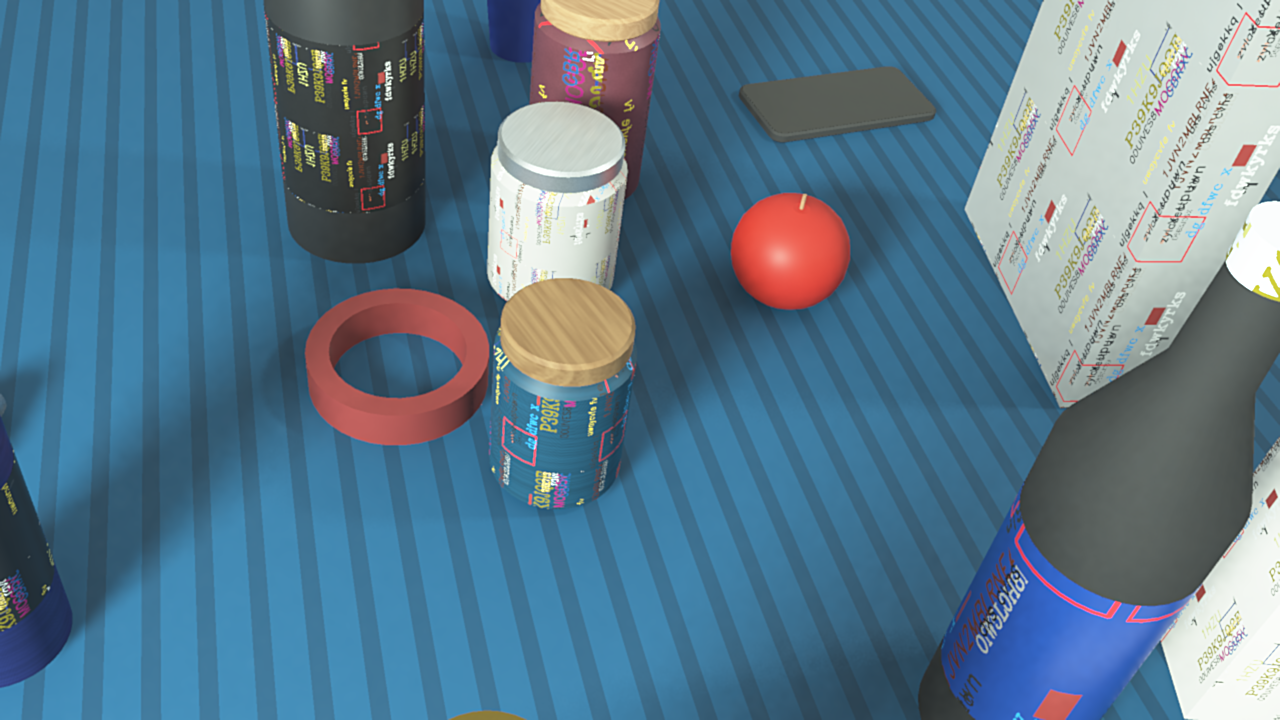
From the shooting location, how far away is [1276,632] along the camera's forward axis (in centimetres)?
55.4

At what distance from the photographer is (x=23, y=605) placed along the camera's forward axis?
20.75 inches

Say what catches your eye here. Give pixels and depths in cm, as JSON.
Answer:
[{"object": "phone", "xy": [835, 103], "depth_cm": 95.7}, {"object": "jar", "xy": [555, 197], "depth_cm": 69.5}]

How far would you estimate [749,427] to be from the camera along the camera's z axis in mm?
715

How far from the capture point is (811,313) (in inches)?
31.17

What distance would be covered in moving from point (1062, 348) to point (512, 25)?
0.469 m

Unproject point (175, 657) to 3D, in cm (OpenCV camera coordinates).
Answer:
(-21.4, 13.7, 57.0)

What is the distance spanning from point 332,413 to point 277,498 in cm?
5.7

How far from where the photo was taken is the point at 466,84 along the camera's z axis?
0.932 meters

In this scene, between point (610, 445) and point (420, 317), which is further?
point (420, 317)

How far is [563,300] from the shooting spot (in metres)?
0.611

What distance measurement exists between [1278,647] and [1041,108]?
0.362 m

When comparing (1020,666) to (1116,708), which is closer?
(1020,666)

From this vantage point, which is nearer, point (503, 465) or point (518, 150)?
point (503, 465)

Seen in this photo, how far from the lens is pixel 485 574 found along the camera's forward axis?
0.622 metres

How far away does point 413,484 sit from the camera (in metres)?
0.657

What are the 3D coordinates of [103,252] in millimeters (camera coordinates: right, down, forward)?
(-328, -66, 756)

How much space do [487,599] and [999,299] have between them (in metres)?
0.411
